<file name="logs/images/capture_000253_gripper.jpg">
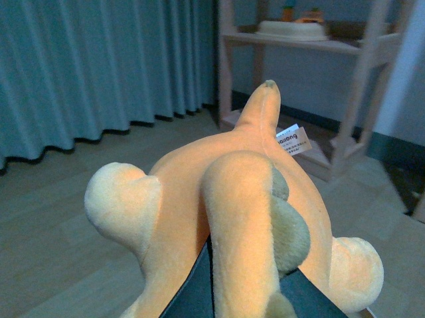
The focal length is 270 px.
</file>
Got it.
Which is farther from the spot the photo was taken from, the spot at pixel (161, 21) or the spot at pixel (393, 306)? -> The spot at pixel (161, 21) is further.
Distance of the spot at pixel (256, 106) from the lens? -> Somewhere near 8.5 in.
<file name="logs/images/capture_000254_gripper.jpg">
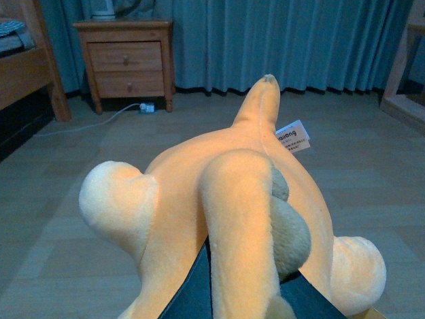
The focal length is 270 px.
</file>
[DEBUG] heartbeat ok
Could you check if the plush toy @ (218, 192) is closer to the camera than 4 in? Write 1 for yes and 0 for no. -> 1
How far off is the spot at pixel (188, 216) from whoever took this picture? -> The depth is 4.6 in.
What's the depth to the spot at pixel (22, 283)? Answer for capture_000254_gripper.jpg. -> It's roughly 26.6 in from the lens.
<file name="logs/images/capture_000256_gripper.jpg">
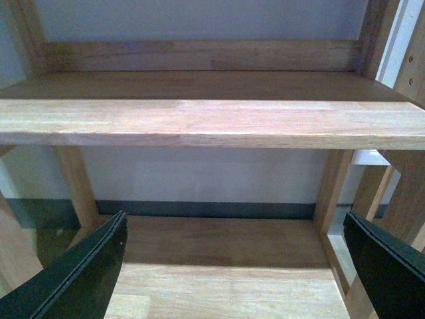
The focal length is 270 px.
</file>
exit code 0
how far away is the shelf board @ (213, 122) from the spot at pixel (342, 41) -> About 14.8 in apart.
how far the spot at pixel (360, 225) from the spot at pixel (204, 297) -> About 21.8 in.
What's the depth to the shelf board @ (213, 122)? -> Maybe 12.4 in.
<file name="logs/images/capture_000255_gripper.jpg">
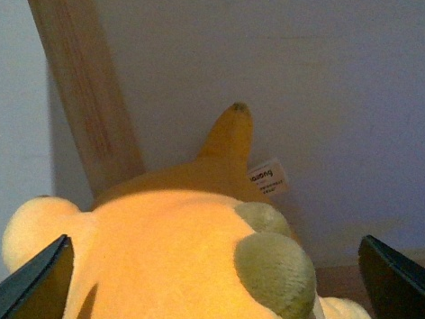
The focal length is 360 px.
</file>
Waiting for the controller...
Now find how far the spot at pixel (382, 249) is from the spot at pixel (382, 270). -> approx 0.2 in
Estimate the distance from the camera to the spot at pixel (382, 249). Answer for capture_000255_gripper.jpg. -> Its depth is about 3.8 in.
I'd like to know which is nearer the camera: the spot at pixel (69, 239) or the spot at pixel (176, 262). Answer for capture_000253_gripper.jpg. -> The spot at pixel (176, 262) is nearer.
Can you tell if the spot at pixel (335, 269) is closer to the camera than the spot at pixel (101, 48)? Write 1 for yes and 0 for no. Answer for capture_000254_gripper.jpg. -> 1
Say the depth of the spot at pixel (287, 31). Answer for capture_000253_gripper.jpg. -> The spot at pixel (287, 31) sits about 40.9 in away.
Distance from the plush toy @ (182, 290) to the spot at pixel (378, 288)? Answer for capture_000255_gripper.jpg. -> That's roughly 2.0 in.
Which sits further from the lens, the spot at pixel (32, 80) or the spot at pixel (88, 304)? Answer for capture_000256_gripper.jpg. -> The spot at pixel (32, 80), I'd say.
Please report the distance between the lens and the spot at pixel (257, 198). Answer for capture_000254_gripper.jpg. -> The depth is 2.8 in.
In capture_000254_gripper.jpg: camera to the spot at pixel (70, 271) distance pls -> 27.9 in from the camera.
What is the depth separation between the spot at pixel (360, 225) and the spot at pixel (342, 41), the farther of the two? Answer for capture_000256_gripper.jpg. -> That's about 16.7 in.
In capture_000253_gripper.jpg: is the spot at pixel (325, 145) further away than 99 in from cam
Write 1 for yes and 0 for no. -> 0
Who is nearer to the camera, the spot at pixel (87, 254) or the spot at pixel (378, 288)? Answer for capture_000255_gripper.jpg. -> The spot at pixel (378, 288) is closer.
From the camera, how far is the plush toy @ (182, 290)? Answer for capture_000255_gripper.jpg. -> Looks like 3.6 in.
